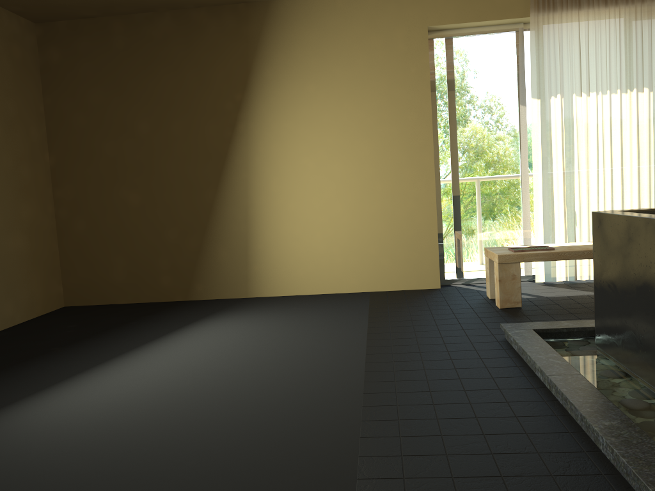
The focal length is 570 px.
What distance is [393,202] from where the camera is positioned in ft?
16.7

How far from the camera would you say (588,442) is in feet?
6.57

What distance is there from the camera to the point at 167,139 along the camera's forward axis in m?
5.23

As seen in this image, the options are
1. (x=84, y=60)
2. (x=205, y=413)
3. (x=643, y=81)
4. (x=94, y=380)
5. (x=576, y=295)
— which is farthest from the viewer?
(x=84, y=60)

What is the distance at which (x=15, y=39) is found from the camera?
4941 mm

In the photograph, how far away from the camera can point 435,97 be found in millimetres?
5144

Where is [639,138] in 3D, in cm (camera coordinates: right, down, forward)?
(266, -84, 482)

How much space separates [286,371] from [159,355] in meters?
0.96

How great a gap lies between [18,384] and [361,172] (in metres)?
3.15

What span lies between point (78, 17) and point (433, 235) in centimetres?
378

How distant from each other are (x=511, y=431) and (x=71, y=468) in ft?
5.32

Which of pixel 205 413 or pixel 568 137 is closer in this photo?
pixel 205 413

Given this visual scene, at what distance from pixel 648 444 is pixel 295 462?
115cm

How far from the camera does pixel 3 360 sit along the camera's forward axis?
3626 mm

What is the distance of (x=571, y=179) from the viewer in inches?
194

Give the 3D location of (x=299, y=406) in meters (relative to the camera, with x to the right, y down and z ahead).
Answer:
(-0.13, 0.75, 2.52)

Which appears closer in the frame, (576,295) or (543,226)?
(576,295)

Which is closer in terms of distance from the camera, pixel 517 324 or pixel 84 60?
pixel 517 324

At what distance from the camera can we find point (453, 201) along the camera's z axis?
17.1 ft

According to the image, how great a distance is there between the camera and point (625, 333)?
2577 mm

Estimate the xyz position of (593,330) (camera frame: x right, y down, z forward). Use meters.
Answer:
(1.53, 0.54, 3.26)

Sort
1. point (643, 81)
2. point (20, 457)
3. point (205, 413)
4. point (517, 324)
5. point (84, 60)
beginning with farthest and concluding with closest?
point (84, 60)
point (643, 81)
point (517, 324)
point (205, 413)
point (20, 457)

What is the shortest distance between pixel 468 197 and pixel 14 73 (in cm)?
414
